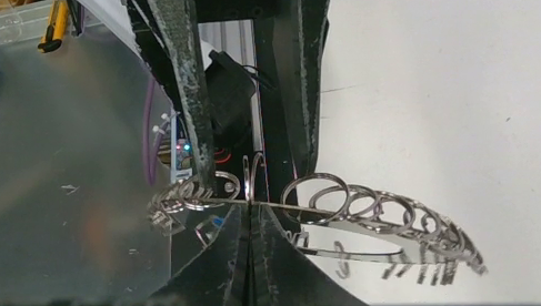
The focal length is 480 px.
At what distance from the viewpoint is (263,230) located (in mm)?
118

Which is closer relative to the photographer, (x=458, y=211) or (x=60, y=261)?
(x=458, y=211)

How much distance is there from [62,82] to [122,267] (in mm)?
338

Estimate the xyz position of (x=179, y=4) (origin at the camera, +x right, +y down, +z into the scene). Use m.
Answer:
(-0.027, -0.044, 0.140)

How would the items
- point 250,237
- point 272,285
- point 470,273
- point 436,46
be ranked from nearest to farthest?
point 272,285 < point 250,237 < point 470,273 < point 436,46

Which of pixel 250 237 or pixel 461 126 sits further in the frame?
pixel 461 126

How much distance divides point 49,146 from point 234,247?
0.684 metres

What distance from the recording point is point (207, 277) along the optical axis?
88 millimetres

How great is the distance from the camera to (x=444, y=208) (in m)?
0.564

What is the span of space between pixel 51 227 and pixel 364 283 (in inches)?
16.58

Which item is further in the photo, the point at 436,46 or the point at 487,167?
the point at 436,46

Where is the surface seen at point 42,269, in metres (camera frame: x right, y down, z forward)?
(-0.301, 0.155, 0.619)

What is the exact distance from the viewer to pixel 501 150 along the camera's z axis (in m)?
0.584

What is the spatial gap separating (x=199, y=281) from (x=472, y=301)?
504mm

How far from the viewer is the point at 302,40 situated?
15.4 centimetres

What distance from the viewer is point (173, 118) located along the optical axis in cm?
69.1

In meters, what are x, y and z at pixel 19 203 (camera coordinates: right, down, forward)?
(-0.360, 0.072, 0.671)

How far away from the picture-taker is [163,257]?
0.596m

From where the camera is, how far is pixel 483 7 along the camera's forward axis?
26.84 inches

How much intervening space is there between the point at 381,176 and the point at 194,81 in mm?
479

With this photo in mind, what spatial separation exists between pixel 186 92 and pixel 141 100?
0.595 metres

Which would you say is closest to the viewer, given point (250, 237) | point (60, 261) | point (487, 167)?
point (250, 237)

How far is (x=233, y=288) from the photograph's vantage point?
8.4 cm
